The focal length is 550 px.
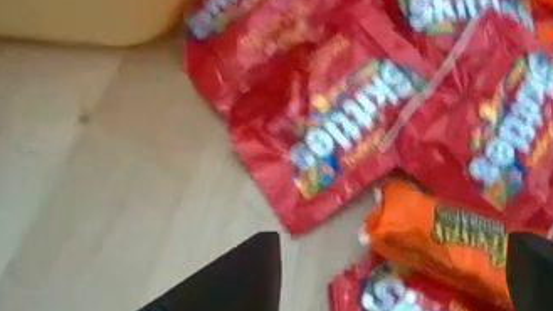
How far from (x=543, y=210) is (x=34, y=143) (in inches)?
7.55

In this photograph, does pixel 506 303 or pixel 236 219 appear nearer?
pixel 506 303

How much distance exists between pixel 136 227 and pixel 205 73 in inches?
2.68

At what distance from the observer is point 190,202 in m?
0.204

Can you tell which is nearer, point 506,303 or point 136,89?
point 506,303

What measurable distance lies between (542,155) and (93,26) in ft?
0.579

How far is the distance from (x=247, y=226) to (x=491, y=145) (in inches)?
3.67

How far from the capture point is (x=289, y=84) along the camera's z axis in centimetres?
21.5

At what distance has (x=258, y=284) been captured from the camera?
0.092 meters

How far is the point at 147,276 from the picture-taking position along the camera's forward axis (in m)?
0.191

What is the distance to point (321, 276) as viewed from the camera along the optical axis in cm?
18.9

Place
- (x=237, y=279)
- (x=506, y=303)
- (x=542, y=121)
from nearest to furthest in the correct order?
(x=237, y=279), (x=506, y=303), (x=542, y=121)

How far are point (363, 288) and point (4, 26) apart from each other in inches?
6.64

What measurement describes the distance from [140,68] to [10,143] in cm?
5.6

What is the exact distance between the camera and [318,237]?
7.72 inches

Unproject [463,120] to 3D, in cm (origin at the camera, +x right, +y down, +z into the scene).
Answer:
(6.9, -1.3, 19.4)

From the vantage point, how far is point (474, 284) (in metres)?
0.167

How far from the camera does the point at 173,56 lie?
0.778 feet

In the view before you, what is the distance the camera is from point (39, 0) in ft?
0.675

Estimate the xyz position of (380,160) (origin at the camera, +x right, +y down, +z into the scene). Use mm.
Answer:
(39, 2, 200)

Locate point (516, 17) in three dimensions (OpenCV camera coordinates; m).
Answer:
(0.100, -0.058, 0.216)

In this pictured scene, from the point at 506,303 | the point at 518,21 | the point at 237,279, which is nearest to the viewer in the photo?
the point at 237,279

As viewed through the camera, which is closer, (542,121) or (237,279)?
(237,279)
